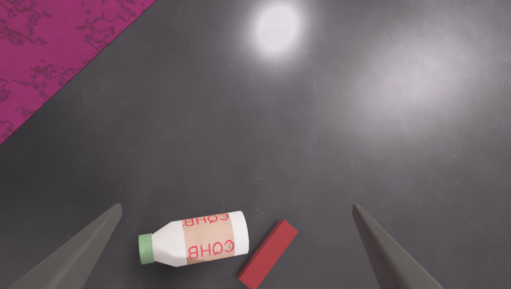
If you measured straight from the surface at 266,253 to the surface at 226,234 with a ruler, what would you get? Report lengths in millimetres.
Approx. 63 millimeters
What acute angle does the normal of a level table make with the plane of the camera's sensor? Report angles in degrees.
Approx. 71°
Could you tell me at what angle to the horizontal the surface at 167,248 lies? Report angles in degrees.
Approx. 27°
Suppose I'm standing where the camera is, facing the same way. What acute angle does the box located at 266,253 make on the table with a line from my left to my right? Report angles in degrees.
Approx. 51°
